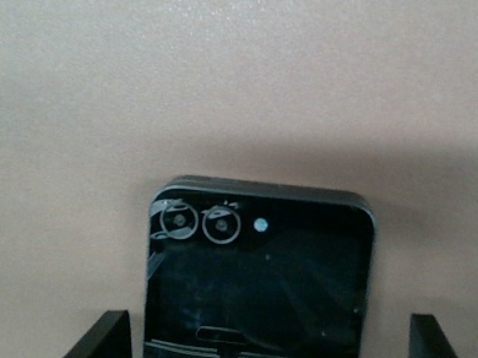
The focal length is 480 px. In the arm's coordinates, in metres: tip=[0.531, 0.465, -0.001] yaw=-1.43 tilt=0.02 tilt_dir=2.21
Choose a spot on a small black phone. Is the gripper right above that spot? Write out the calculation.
Small black phone: at (257, 316)
Where the gripper would land: (274, 325)
Gap right in the picture ≈ -0.004 m
Gap up in the picture ≈ 0.010 m
Picture right, in the arm's axes = (cos(yaw), sin(yaw)) = (cos(-1.43), sin(-1.43)) = (0.140, -0.990)
Picture up, in the arm's axes = (-sin(yaw), cos(yaw)) = (0.990, 0.140)
Move = gap right · picture right + gap up · picture up = -0.004 · (0.140, -0.990) + 0.010 · (0.990, 0.140) = (0.009, 0.005) m
Goal = tip + move = (0.531, 0.465) + (0.009, 0.005) = (0.540, 0.470) m
Distance to move = √(0.009² + 0.005²) = 0.010 m
Lined up (within 0.02 m)? 0.010 < 0.02, so yes
